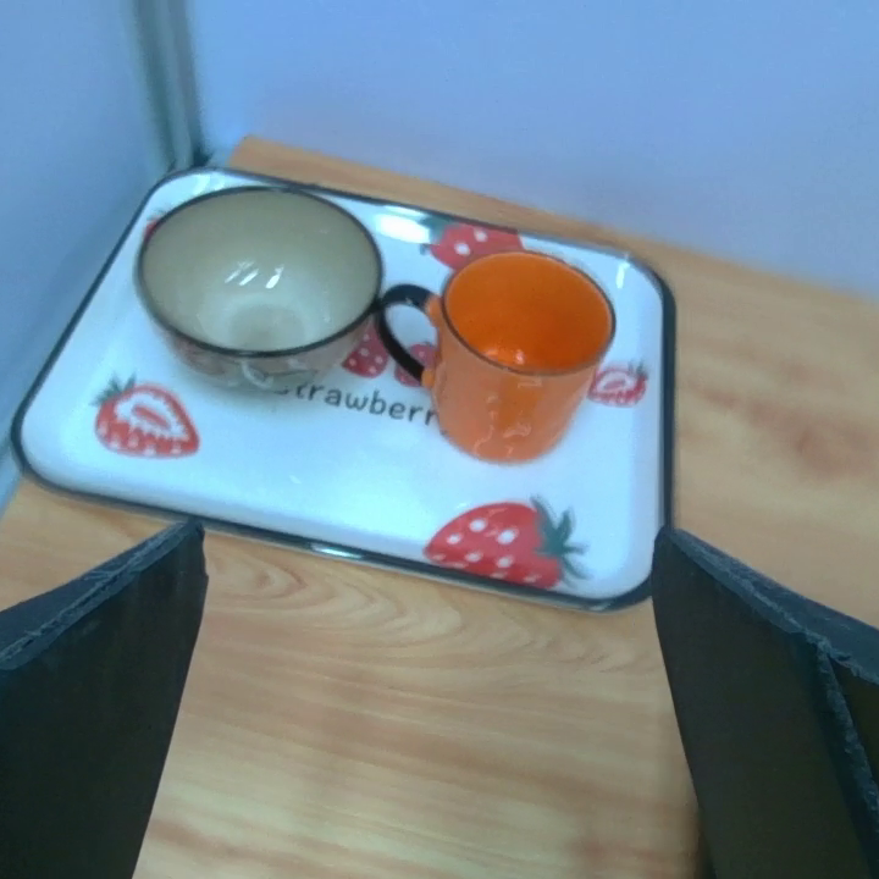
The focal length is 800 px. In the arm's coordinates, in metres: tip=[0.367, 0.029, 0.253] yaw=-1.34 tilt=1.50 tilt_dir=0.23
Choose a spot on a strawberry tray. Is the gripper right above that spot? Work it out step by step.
Strawberry tray: pixel (319, 468)
Spot straight below the gripper: (361, 814)
Offset right in the image ≈ -0.034 m
Offset up in the image ≈ 0.172 m
Image right, in the arm's axes = (cos(yaw), sin(yaw)) = (cos(-1.34), sin(-1.34)) = (0.229, -0.973)
Image up, in the arm's axes = (-sin(yaw), cos(yaw)) = (0.973, 0.229)
Move = offset right * image right + offset up * image up = -0.034 * (0.229, -0.973) + 0.172 * (0.973, 0.229) = (0.160, 0.072) m
Target = tip + move = (0.367, 0.029) + (0.160, 0.072) = (0.527, 0.101) m
Distance to move = sqrt(0.160^2 + 0.072^2) = 0.175 m
Lined up (within 0.02 m)? 0.175 >= 0.02, so no
